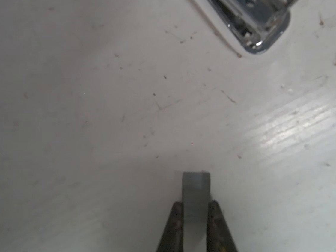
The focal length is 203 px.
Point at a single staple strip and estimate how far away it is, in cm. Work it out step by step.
Position in the image: (195, 185)
Opposite edges: (195, 172), (197, 223)
Size in pixels = sqrt((197 - 195)^2 + (223 - 172)^2) = 51 px
Real size: about 2.4 cm
Depth = focal length * real size / size in pixels = 203 * 2.4 / 51 = 9.6 cm
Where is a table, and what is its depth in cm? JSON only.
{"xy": [32, 107], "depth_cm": 9.4}
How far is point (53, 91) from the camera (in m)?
0.093
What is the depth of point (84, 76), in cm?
9.2
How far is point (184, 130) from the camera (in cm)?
9.3
